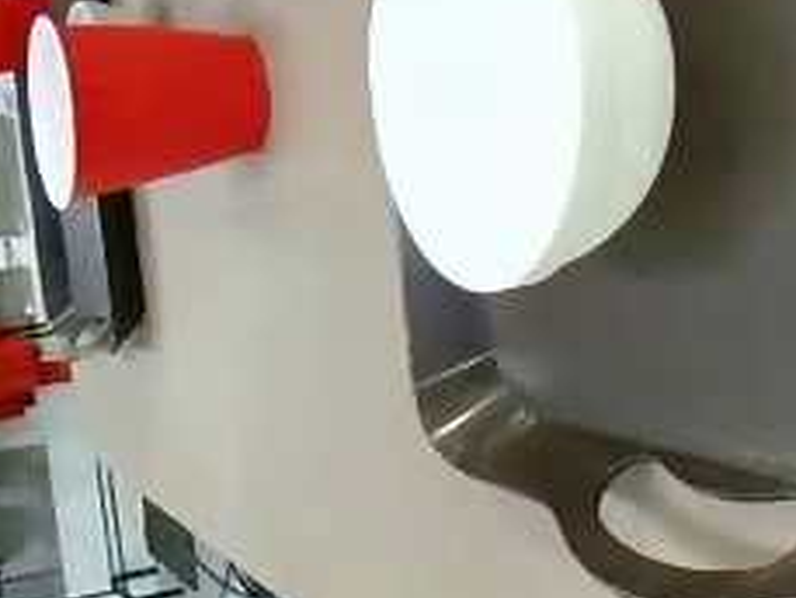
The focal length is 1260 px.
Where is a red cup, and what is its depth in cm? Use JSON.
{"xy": [130, 102], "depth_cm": 58.3}
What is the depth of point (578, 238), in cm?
30.9
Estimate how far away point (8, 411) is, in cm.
447.3
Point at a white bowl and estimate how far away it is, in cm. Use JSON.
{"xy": [516, 46], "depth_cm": 30.0}
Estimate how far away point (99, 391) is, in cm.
114.6
